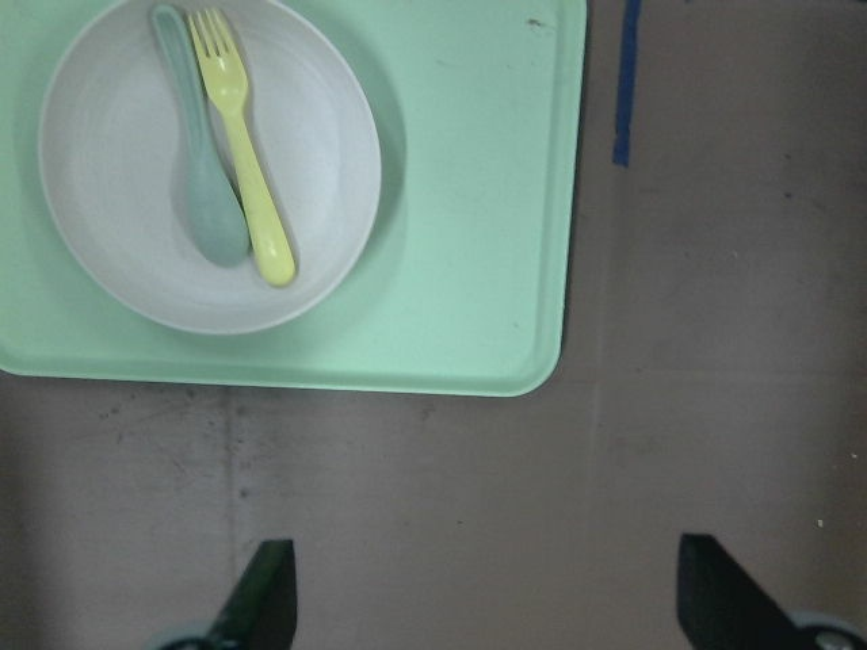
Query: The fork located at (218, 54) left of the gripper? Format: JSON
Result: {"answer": true}
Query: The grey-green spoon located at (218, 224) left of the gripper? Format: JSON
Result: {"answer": true}
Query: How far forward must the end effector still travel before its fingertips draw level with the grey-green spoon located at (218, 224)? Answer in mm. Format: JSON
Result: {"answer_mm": 236}
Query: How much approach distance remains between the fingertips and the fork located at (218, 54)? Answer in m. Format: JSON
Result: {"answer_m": 0.222}
